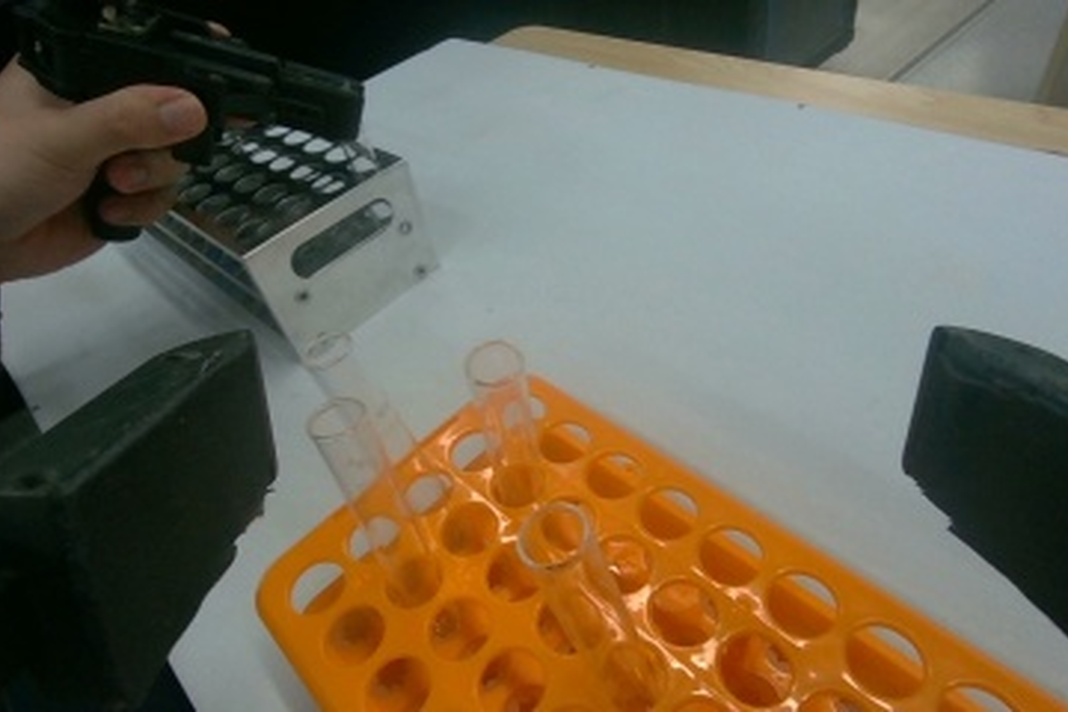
I'd like to know the width of the test tube at (339, 428).
=> Around 0.5 in
